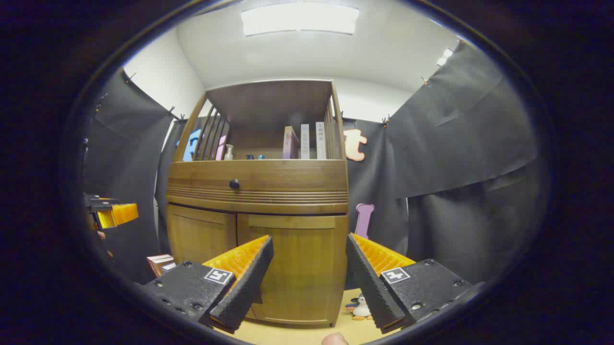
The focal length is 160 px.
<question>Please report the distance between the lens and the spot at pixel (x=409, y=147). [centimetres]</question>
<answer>88.1 centimetres.</answer>
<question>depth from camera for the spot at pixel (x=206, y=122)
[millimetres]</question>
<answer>636 millimetres.</answer>
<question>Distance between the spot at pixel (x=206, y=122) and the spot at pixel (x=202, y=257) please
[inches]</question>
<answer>28.1 inches.</answer>
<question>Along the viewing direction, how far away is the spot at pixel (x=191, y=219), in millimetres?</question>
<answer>342 millimetres.</answer>
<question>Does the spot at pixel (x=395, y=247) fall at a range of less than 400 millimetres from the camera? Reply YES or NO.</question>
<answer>NO.</answer>
